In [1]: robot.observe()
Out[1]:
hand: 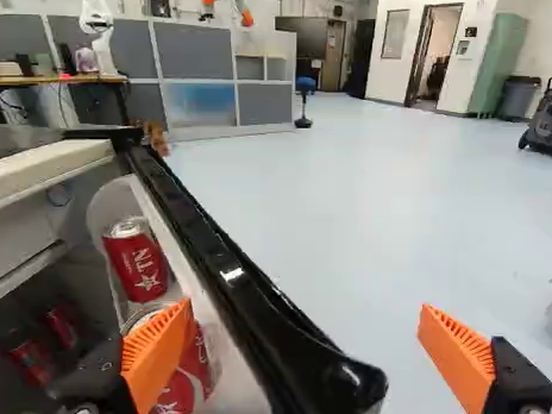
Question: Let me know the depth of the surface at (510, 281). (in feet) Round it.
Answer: Approx. 4 feet.

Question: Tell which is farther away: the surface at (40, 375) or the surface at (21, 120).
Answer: The surface at (21, 120).

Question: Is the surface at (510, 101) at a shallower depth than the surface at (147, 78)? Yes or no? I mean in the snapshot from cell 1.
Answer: No.

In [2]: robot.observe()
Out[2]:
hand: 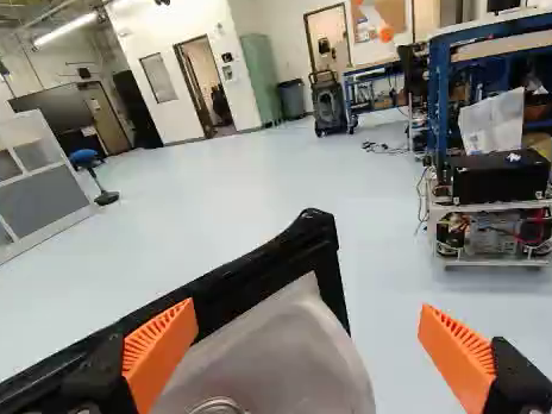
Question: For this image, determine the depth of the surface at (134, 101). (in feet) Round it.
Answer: Approx. 29 feet.

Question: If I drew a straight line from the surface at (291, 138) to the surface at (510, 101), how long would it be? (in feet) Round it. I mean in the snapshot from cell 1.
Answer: Approx. 19 feet.

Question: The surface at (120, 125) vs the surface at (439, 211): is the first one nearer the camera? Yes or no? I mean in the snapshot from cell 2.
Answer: No.

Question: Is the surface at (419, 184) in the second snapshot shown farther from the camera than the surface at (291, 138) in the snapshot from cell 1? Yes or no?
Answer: No.

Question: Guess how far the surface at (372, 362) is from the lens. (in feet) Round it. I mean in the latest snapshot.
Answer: Approx. 3 feet.

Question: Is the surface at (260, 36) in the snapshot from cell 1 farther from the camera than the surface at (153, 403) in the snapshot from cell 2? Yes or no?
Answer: Yes.

